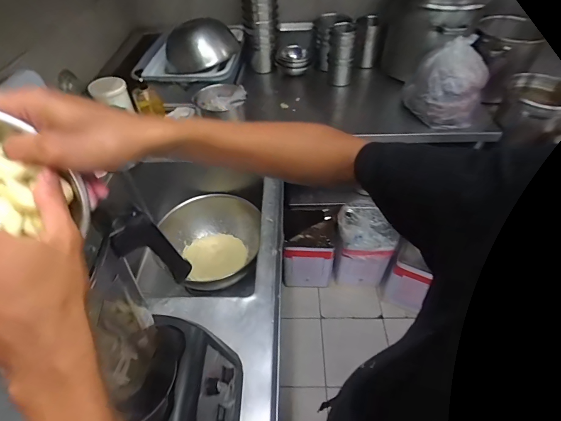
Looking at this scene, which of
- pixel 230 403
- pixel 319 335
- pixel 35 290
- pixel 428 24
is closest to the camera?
pixel 35 290

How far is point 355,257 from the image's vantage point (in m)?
1.489

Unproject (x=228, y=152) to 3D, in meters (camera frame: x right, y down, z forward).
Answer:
(-0.052, -0.058, 0.331)

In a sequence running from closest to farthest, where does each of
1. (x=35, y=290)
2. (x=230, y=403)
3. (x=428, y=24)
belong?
(x=35, y=290) < (x=230, y=403) < (x=428, y=24)

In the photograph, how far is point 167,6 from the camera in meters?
1.469

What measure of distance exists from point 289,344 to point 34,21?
1760 millimetres

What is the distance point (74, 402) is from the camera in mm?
202

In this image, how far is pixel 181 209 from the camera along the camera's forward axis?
1.186 m

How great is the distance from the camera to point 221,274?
1.168 m

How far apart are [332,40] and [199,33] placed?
51.3 cm

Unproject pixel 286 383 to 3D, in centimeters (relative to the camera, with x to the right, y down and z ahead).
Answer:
(2.8, 74.2, 140.2)

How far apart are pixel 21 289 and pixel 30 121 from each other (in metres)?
0.127

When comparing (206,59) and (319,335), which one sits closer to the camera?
(206,59)

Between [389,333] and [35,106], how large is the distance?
162.7cm

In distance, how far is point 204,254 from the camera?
1185 mm

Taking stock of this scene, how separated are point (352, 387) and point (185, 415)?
1109mm

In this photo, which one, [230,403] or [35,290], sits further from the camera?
[230,403]

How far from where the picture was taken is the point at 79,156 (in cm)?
25.4

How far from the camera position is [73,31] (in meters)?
1.432

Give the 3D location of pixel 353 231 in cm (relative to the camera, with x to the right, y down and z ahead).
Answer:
(32.7, 9.4, 146.4)

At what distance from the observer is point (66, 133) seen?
0.802ft

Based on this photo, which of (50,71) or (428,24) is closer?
(428,24)

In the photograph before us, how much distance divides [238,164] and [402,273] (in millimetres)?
1205
